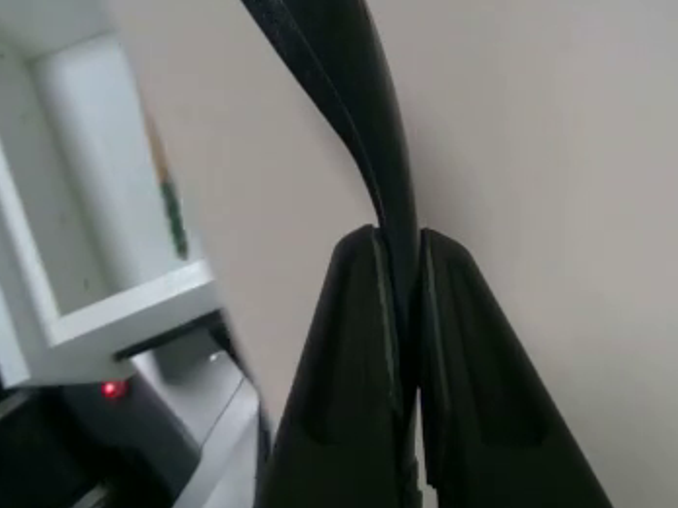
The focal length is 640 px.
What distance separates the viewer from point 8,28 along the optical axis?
1.888ft

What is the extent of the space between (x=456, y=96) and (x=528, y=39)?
29mm

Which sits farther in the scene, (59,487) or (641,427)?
(59,487)

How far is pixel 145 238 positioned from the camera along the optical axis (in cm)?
57.3

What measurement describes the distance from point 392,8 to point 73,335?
0.36 m

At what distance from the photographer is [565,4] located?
0.620ft

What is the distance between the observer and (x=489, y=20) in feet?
0.61

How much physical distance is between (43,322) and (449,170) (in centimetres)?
36.9

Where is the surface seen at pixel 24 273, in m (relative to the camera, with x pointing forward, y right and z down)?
(0.452, -0.224, 0.014)

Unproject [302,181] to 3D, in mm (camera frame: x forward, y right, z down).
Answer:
(175, -10, -20)

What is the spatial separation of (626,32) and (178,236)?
0.45 m

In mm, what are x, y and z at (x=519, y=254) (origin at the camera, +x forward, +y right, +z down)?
(174, 50, 0)

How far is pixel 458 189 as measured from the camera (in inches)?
6.96

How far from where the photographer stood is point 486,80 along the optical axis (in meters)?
0.18

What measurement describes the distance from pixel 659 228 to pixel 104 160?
519 mm

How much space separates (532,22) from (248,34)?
0.08 metres

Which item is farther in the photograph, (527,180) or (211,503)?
(211,503)

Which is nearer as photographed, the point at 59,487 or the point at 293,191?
the point at 293,191

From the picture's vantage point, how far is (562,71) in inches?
7.28

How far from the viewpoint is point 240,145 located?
17.5 cm

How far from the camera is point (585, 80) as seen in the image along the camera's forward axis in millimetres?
185
